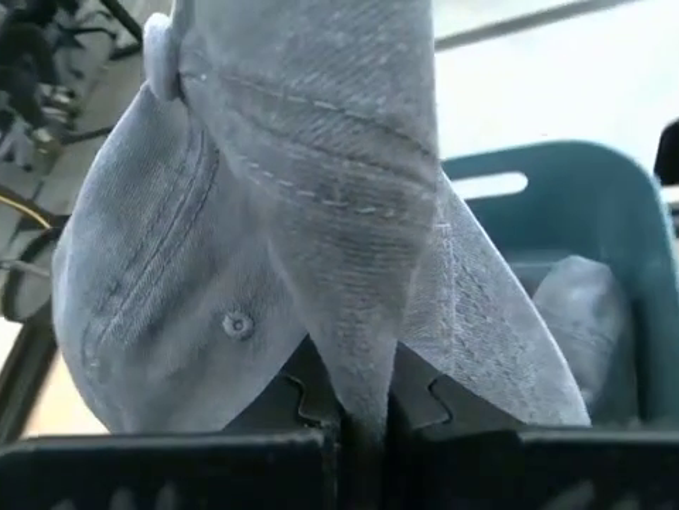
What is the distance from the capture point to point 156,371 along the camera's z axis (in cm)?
11.6

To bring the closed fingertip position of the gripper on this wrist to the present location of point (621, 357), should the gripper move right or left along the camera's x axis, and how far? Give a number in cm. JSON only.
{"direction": "right", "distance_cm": 14.2}

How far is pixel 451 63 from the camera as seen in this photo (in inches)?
69.72

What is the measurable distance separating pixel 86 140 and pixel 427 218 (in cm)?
332.5

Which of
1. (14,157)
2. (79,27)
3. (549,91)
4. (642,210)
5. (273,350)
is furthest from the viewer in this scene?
(79,27)

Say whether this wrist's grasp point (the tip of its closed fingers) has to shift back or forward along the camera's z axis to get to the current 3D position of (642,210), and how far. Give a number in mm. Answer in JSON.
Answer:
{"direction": "forward", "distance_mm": 138}

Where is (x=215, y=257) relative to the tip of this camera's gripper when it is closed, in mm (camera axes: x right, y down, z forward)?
(-33, -18, 0)

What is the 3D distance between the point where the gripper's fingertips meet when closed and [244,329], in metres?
0.026

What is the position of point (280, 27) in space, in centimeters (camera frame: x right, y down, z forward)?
(-1.0, -3.7, 7.5)

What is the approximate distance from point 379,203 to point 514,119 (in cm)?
161.1

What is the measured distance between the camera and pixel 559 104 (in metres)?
1.478

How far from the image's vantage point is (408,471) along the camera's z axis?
0.208 ft

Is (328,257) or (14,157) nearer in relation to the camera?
(328,257)

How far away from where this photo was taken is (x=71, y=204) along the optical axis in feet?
8.376

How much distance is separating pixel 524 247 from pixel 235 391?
0.920 ft

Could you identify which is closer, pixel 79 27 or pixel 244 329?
pixel 244 329

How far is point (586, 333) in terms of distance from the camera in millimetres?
245

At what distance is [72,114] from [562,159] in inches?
138.90

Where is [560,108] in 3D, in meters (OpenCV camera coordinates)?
(0.684, -0.455, 1.467)

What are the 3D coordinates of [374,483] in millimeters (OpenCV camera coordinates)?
(5, 37, 75)

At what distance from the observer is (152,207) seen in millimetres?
110

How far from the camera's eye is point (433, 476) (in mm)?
55

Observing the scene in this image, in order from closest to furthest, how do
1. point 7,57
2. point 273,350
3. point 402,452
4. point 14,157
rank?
point 402,452 → point 273,350 → point 7,57 → point 14,157

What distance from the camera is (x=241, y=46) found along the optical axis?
3.14 inches

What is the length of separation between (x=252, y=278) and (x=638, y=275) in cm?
23.0

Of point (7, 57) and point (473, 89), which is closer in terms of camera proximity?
point (473, 89)

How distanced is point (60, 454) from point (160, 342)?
3.37 inches
